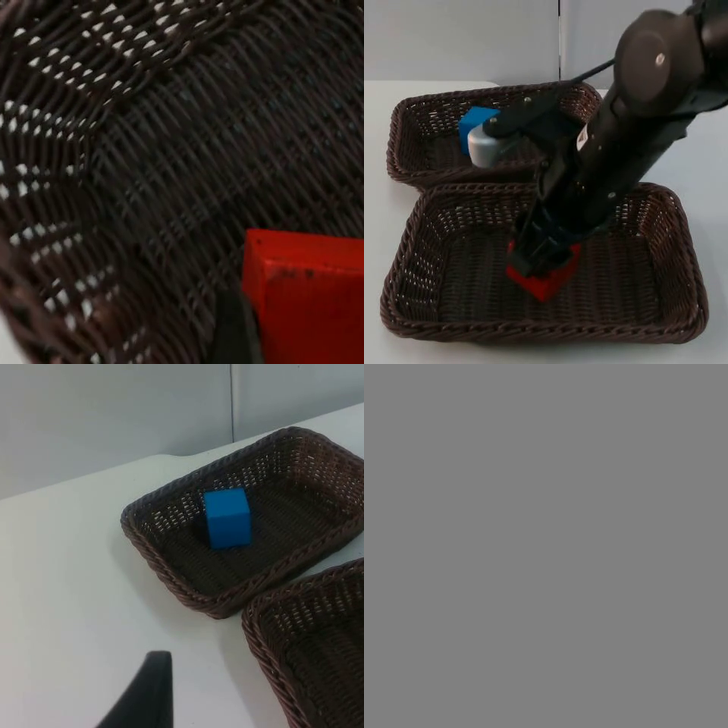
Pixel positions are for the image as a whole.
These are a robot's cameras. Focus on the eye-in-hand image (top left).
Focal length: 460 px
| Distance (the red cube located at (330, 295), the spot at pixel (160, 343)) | 8 centimeters. |
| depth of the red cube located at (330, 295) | 10 centimeters. |
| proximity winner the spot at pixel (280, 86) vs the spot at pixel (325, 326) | The spot at pixel (325, 326). |
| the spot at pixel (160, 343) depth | 16 centimeters. |
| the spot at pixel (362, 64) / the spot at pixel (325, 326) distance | 11 centimeters. |
